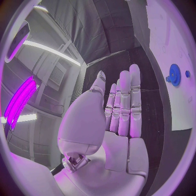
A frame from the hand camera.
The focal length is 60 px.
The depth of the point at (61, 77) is 1.8 m.
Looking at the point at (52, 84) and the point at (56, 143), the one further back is the point at (52, 84).
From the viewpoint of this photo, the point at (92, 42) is 0.9 m away.
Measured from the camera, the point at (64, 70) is 2.0 m away.
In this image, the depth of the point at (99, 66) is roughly 1.2 m.
